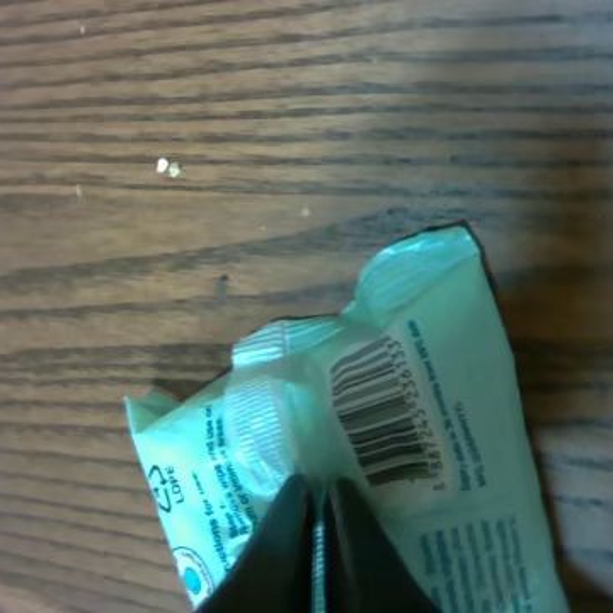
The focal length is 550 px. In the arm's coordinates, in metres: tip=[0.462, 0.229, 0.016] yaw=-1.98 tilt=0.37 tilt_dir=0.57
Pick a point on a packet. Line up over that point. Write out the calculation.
Packet: pixel (458, 479)
Going straight down, the gripper lands at: (352, 444)
Offset right in the picture: about 0.023 m
Offset up in the picture: about 0.007 m, ignoring height (the point only appears below the landing spot because of the viewpoint)
Picture right, in the arm's axes = (cos(yaw), sin(yaw)) = (cos(-1.98), sin(-1.98)) = (-0.398, -0.917)
Picture up, in the arm's axes = (-sin(yaw), cos(yaw)) = (0.917, -0.398)
Move = offset right * picture right + offset up * picture up = 0.023 * (-0.398, -0.917) + 0.007 * (0.917, -0.398) = (-0.003, -0.024) m
New position = tip + move = (0.462, 0.229) + (-0.003, -0.024) = (0.459, 0.205) m
Distance to move = sqrt((-0.003)^2 + (-0.024)^2) = 0.024 m
Lined up before moving (within 0.02 m)? 0.024 >= 0.02, so no
